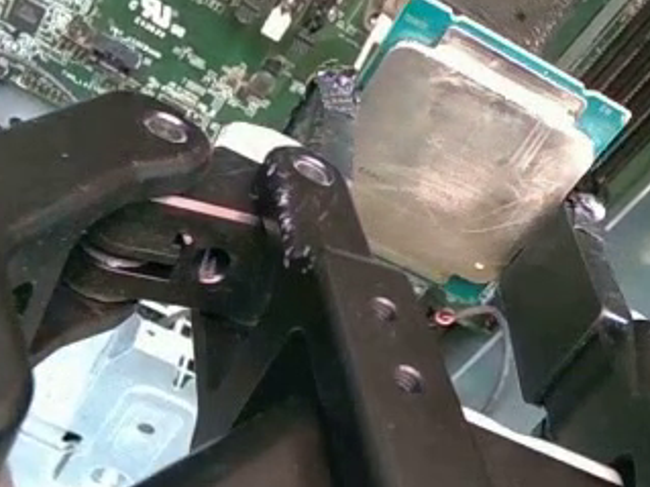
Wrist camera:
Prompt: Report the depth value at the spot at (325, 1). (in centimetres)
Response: 27.0 cm

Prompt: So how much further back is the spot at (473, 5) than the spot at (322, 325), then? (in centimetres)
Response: 18.3 cm

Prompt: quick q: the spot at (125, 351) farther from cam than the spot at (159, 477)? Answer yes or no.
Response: yes

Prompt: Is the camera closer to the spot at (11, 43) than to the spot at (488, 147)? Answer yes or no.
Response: no

